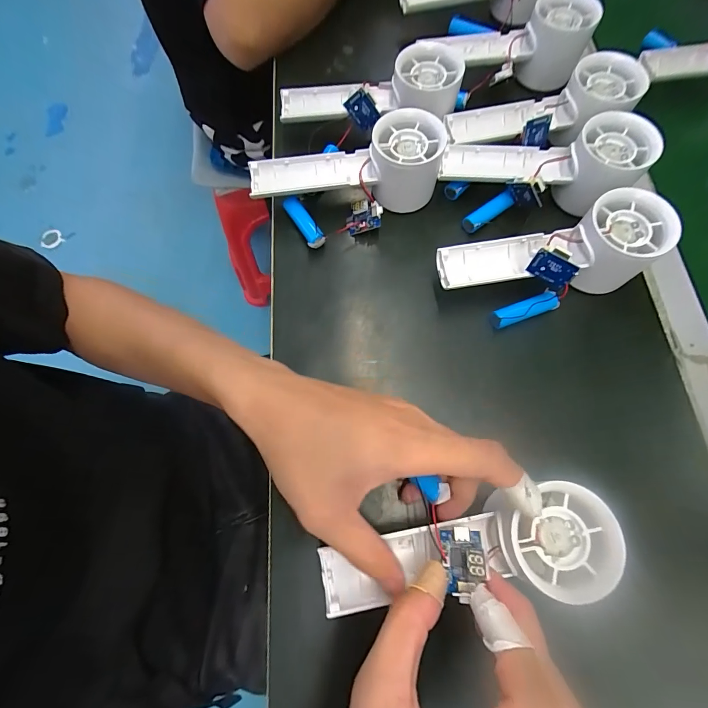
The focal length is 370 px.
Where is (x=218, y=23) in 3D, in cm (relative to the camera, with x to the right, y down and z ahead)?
(-13.7, -33.5, 37.4)

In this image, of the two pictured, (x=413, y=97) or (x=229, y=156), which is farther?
(x=229, y=156)

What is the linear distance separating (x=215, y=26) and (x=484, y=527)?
516 mm

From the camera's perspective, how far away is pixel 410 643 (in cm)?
16.2

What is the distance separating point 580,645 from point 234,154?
83.1 centimetres

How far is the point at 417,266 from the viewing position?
301 millimetres

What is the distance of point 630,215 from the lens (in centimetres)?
26.6

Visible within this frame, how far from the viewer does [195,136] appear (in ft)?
2.253

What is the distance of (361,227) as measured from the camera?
12.23 inches

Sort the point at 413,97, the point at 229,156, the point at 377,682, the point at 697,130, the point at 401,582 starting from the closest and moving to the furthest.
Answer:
the point at 377,682 < the point at 401,582 < the point at 413,97 < the point at 697,130 < the point at 229,156

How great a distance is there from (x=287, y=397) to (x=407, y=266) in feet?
0.539

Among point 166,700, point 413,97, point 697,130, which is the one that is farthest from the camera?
point 697,130

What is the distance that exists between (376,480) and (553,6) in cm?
45.5

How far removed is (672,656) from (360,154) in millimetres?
477

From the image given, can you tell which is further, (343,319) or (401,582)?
(343,319)

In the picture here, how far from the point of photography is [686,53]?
1.189ft

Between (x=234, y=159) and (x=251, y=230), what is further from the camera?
(x=251, y=230)

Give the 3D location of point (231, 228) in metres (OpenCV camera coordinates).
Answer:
(-0.302, -0.311, 0.911)

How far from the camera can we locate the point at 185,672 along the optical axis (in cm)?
34.8

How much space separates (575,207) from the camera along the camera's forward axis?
0.317 metres

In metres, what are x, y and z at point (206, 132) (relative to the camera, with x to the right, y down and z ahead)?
(-0.265, -0.397, 0.660)

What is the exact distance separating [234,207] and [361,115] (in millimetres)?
603

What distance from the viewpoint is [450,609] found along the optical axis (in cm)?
24.7
